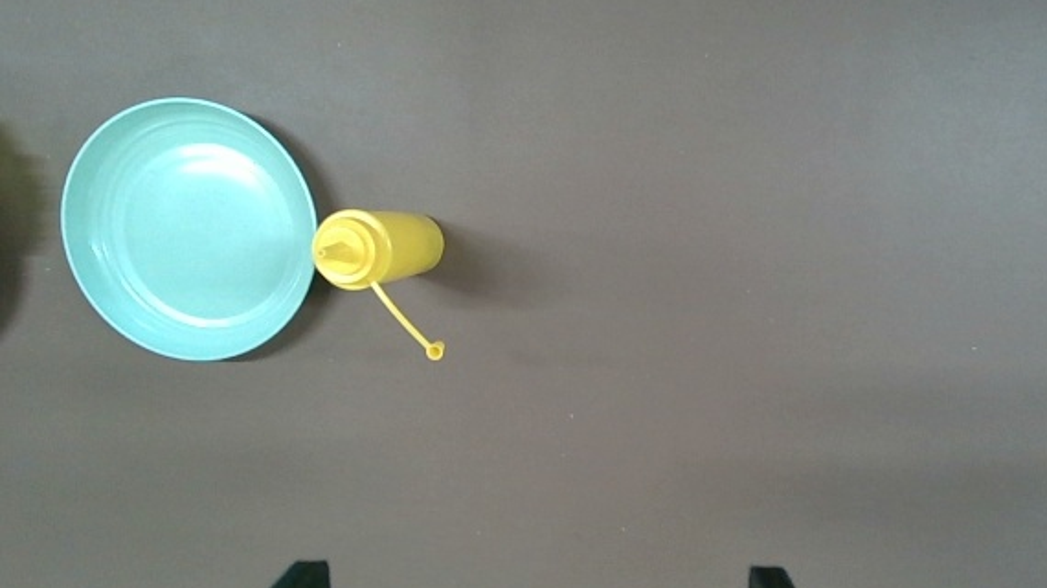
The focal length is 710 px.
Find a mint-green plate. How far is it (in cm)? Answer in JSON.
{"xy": [190, 226], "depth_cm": 55.6}
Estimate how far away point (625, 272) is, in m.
0.555
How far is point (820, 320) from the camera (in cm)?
55.6
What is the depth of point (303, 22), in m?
0.535
